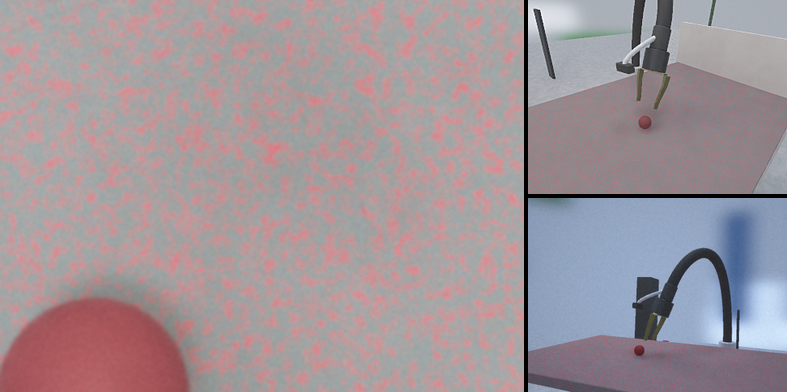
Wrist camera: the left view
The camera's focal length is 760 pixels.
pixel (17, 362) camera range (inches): 6
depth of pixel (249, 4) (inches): 7
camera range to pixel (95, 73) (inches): 7
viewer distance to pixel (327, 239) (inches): 7
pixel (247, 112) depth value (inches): 7
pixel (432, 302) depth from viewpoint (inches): 7
